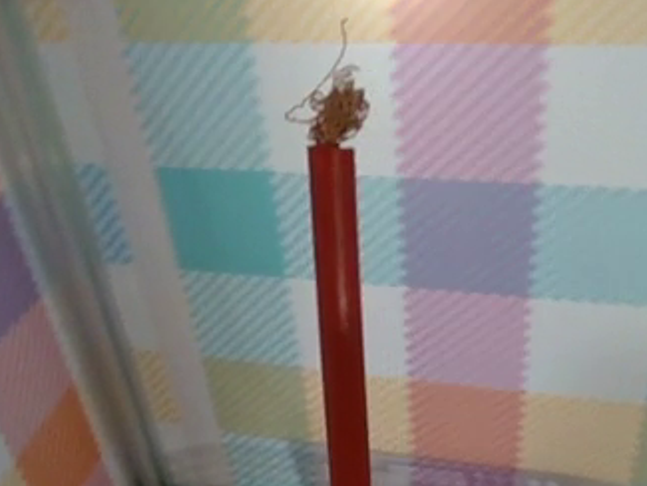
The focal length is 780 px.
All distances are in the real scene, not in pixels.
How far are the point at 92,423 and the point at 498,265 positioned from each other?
375 mm

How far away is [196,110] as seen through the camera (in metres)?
0.522

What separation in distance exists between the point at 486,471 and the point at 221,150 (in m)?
0.335

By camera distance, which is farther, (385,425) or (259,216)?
(385,425)

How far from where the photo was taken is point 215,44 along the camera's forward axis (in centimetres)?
49.2

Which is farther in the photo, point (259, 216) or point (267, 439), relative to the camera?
point (267, 439)

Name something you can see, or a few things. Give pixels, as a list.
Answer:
- red wire (341, 415)

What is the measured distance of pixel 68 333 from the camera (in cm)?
62.2

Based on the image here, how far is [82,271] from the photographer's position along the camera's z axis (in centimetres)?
60.2

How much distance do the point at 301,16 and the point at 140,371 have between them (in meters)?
0.352

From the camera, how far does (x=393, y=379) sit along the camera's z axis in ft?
1.977

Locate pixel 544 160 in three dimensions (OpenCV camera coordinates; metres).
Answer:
(0.134, -0.050, 0.473)

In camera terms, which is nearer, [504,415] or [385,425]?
[504,415]

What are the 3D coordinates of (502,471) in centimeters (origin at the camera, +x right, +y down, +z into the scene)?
(14.7, 18.7, 62.5)

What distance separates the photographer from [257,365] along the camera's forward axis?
0.636m

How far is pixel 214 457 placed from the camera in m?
0.714

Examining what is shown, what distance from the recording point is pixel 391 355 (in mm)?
590

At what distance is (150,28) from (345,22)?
0.125 metres
